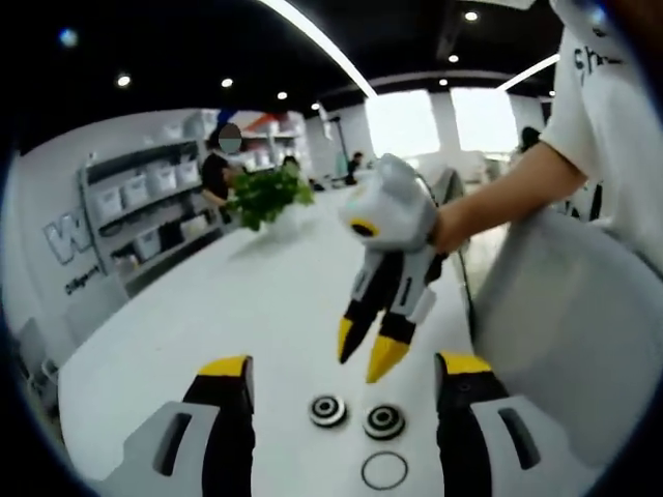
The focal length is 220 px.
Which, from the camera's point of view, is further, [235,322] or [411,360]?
[235,322]

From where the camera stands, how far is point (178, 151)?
1.854 meters

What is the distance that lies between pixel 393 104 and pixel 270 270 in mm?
4793

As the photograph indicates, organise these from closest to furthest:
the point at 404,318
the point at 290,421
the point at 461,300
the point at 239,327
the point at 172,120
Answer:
the point at 404,318 → the point at 290,421 → the point at 461,300 → the point at 239,327 → the point at 172,120

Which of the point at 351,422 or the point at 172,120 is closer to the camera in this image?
the point at 351,422

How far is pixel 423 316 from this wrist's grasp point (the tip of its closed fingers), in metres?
0.088

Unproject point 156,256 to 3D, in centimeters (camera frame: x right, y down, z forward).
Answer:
(-176.6, 1.3, 160.5)

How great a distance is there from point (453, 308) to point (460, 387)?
0.939 feet

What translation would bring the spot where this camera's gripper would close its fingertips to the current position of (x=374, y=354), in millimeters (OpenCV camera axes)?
(27, 28, 60)

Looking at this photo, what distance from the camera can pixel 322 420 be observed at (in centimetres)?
18.0

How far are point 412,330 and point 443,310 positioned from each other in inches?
7.14

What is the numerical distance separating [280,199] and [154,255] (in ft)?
6.074

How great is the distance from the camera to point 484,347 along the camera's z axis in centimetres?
24.0

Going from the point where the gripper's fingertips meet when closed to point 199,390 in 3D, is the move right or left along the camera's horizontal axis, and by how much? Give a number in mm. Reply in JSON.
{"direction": "left", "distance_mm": 62}

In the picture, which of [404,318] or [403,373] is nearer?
[404,318]

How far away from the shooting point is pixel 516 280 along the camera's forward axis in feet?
0.712

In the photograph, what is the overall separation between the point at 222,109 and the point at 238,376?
12.788 ft

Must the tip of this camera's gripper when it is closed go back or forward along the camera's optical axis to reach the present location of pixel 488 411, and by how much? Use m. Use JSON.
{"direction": "back", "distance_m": 0.067}

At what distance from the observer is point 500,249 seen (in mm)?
256

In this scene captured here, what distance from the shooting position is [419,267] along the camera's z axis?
0.178 m

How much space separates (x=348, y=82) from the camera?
3.474 metres

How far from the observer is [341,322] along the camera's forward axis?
0.726ft

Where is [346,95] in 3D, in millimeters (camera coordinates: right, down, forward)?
(174, -3593, 4036)

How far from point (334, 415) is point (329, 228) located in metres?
0.721

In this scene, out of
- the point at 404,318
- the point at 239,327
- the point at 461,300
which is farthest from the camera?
the point at 239,327

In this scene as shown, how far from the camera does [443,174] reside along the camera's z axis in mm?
854

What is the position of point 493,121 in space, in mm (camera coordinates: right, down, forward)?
(3198, -2756, 3084)
